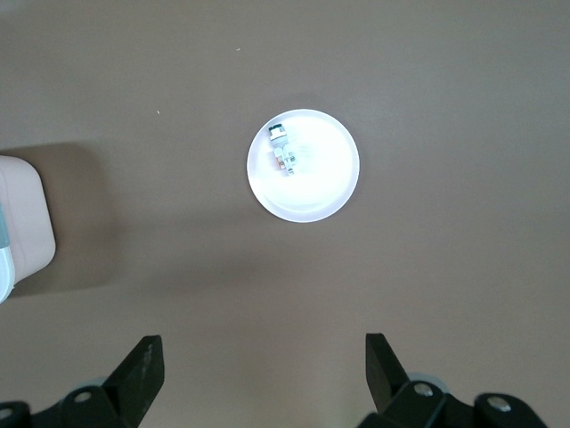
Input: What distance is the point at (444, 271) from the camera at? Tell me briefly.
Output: I'd estimate 61.1 centimeters.
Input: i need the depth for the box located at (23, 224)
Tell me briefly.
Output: 51.5 centimeters, roughly.
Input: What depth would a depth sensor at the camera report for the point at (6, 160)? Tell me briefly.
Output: About 52.6 centimeters.
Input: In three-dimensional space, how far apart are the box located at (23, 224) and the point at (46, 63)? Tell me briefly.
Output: About 26.6 centimeters, straight-line.
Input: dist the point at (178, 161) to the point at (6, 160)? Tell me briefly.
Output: Approximately 25.5 centimeters.
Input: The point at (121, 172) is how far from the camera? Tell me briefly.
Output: The point at (121, 172) sits about 58.7 centimeters away.
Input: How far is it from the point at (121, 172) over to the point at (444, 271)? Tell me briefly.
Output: Around 59.1 centimeters, point to point.
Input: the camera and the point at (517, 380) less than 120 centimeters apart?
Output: yes
